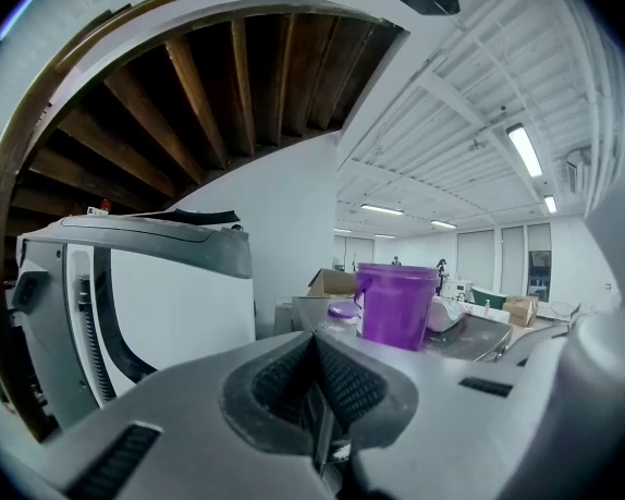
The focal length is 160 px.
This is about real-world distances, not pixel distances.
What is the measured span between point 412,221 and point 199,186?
16.281ft

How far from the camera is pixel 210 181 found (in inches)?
51.32

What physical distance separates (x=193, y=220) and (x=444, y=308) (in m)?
0.68

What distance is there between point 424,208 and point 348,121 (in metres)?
3.34

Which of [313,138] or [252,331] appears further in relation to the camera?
[313,138]

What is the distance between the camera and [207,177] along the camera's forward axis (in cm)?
128.5

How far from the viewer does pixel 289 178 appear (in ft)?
5.08

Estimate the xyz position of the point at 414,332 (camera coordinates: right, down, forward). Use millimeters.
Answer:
(182, 147, 249)

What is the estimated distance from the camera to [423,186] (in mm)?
2780

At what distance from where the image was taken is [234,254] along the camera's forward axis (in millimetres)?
335

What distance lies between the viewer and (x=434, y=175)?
238.1 cm

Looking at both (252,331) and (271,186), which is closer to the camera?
(252,331)

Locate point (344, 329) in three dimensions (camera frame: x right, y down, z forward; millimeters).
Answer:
(78, 192, 371)

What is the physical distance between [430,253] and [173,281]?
6.12 metres

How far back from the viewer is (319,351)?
0.10 meters

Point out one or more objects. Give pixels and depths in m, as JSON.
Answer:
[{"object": "purple tub", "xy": [397, 306], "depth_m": 0.247}]

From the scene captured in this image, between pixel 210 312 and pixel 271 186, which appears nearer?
pixel 210 312

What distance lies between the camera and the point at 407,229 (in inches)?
183.02
